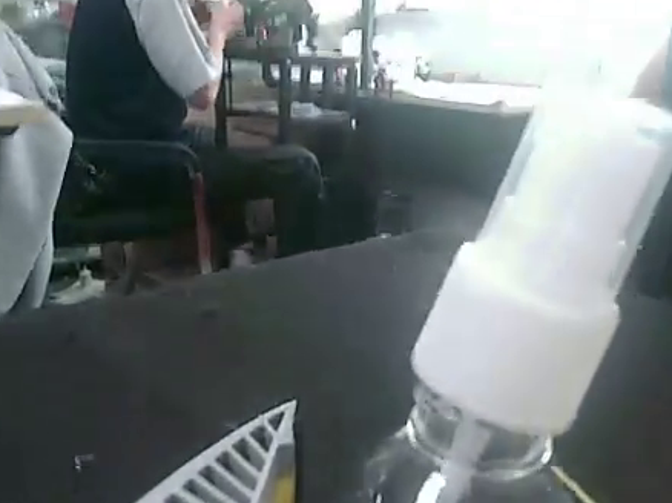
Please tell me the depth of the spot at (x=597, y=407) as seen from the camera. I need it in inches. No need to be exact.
13 inches
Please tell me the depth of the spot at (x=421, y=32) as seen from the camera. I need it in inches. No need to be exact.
104 inches
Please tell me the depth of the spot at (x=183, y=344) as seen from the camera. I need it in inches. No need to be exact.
16 inches
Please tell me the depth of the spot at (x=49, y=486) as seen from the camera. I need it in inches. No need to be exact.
11 inches
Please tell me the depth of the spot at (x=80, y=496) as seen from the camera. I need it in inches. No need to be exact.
11 inches
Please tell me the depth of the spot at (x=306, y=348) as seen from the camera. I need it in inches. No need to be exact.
16 inches
